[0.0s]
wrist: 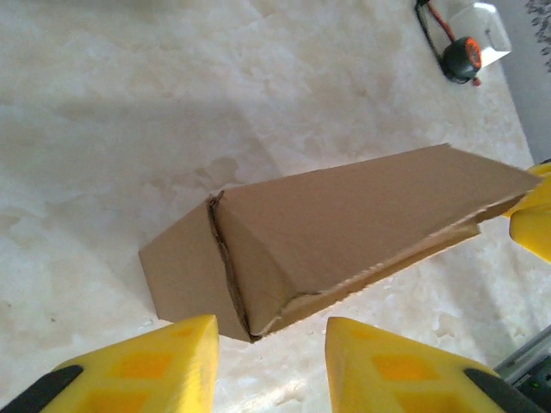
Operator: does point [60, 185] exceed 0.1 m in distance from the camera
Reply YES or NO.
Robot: YES
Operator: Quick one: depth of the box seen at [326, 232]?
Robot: 0.126 m
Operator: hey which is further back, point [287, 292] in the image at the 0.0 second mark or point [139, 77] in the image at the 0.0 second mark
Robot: point [139, 77] in the image at the 0.0 second mark
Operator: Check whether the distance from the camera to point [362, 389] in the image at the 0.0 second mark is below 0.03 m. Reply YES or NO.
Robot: NO
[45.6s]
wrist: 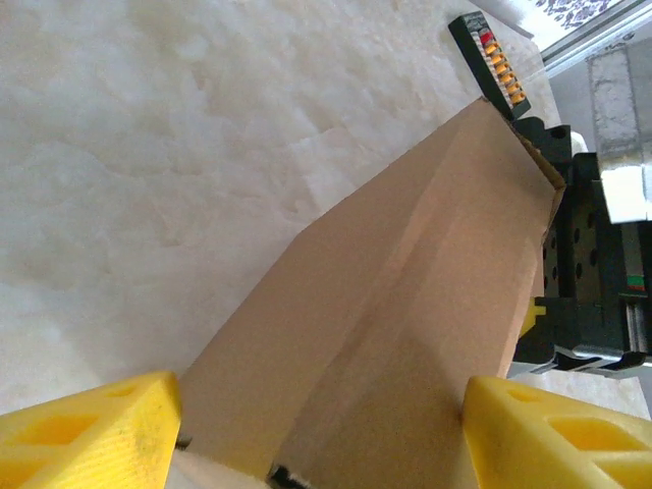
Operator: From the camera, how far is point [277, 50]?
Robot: 0.309 m
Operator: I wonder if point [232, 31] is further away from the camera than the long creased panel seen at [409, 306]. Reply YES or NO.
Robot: YES
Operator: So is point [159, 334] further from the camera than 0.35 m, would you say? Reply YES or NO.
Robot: NO
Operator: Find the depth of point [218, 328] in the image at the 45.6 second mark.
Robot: 0.226 m
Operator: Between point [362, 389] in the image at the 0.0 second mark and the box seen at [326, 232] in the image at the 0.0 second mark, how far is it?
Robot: 0.070 m
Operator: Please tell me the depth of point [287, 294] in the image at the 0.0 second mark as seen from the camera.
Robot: 0.107 m
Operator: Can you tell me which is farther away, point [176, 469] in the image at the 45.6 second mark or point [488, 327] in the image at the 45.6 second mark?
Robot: point [176, 469] in the image at the 45.6 second mark
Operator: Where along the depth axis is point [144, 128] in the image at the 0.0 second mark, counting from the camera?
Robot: 0.262 m
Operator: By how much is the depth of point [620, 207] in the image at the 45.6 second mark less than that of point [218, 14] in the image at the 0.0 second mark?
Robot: 0.210 m
